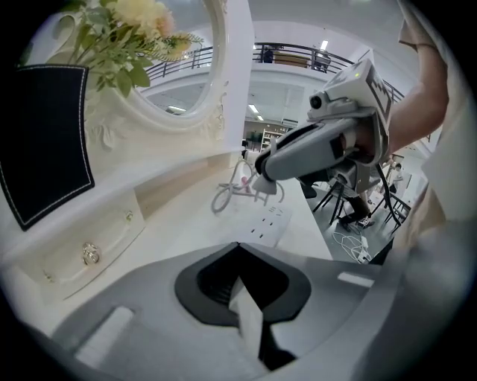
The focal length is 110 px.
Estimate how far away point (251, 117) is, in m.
4.368
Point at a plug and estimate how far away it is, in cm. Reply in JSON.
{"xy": [266, 186], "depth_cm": 11.5}
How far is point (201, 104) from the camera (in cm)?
37.3
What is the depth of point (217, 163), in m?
0.459
